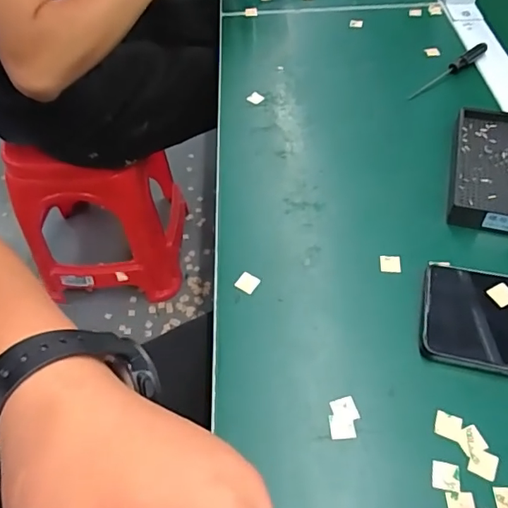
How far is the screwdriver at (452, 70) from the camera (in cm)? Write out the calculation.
Opposite edges: (410, 100), (486, 43)
True span across the line of sight ~ 10.6 cm
Span in the image = sqrt((486 - 410)**2 + (100 - 43)**2) = 95 px
Focal length ~ 490 px
Depth = focal length * true span / span in the image = 490 * 10.6 / 95 = 54.7 cm
